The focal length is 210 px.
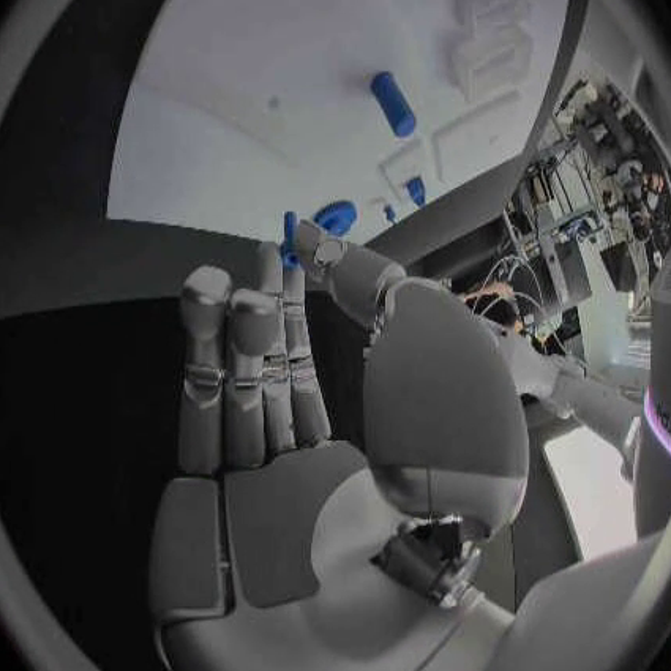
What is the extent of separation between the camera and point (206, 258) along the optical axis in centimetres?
24.3

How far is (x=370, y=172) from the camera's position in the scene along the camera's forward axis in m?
0.208

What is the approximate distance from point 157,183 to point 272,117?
98 mm

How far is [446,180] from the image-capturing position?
261mm

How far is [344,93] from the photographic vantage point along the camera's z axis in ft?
0.370

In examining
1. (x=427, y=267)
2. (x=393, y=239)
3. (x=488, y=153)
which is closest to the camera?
(x=488, y=153)

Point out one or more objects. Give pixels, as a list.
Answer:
- small blue peg (291,237)

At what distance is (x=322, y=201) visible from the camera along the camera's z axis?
0.231 metres

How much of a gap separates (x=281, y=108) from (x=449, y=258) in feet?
4.777

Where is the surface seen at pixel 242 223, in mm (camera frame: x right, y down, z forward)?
(-105, -100, 210)

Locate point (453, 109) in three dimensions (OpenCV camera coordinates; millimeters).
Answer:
(117, -174, 140)

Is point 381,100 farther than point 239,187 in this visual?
No

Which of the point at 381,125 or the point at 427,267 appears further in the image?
the point at 427,267

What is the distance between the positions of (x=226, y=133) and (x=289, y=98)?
0.156 ft

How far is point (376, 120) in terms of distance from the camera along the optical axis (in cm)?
14.2

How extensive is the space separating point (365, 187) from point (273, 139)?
133 millimetres

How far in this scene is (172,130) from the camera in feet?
0.277

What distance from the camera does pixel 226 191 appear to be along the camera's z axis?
15.8 cm
